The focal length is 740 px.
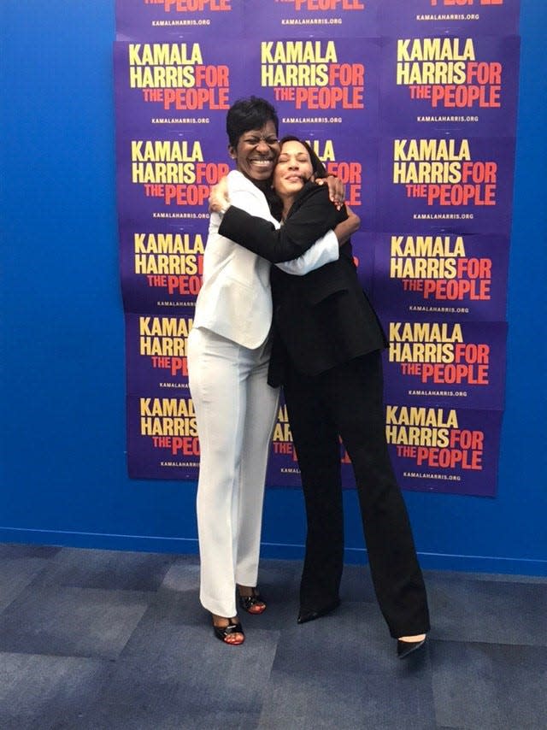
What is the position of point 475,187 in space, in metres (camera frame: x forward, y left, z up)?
(2.38, -0.65, 0.57)

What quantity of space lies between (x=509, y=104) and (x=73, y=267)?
155cm

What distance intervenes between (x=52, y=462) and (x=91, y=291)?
66 centimetres

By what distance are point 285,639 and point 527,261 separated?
4.59 ft

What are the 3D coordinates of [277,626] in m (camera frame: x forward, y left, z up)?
(2.22, -0.01, -0.78)

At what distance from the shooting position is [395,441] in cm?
255

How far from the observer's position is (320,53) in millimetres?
2367

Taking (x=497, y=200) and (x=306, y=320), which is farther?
(x=497, y=200)

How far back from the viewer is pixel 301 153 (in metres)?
2.00

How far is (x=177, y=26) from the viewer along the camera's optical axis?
2.41 m

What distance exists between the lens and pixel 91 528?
9.05 feet

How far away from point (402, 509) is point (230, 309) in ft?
2.36

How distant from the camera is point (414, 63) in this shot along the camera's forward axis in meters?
2.33

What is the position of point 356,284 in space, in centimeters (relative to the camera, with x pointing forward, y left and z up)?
(203, -23, 22)

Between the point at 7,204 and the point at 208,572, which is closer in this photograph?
the point at 208,572

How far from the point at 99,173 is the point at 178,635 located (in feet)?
5.00

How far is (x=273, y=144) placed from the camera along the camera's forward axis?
6.61ft

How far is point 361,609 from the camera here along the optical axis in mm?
2316

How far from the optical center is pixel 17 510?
110 inches

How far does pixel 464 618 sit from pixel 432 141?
1.49 m
